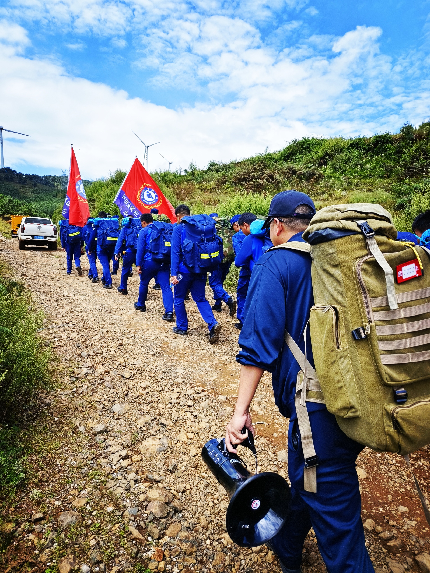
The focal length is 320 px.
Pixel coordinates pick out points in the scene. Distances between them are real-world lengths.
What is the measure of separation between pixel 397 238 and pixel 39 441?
4429 millimetres

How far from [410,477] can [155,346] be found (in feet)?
11.8

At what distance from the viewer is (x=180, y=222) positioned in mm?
5758

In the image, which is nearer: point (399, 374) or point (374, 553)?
point (399, 374)

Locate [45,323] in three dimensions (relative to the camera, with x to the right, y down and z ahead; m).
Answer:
(-2.91, 0.64, 5.53)

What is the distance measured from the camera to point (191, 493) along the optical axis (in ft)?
8.10

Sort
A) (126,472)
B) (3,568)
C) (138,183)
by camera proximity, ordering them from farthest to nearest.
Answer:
(138,183) > (126,472) > (3,568)

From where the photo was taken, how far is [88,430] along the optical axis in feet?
9.81

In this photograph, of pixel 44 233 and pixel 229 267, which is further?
pixel 44 233

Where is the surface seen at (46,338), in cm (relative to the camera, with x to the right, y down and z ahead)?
(-257, 79, 490)

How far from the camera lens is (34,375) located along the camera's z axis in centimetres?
309

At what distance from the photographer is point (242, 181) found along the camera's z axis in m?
19.2

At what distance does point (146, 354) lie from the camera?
4762 millimetres

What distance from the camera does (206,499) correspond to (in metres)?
2.42

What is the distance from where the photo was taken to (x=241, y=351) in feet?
5.13

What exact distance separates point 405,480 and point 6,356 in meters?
3.60

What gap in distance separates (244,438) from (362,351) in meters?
0.72

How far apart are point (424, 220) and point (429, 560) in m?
3.74

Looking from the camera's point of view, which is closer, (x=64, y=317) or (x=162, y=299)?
(x=64, y=317)

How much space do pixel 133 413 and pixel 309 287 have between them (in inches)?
104

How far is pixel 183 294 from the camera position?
18.9ft

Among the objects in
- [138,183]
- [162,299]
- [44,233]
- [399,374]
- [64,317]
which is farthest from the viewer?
[44,233]

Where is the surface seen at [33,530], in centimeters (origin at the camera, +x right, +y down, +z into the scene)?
(-112, 151, 199)
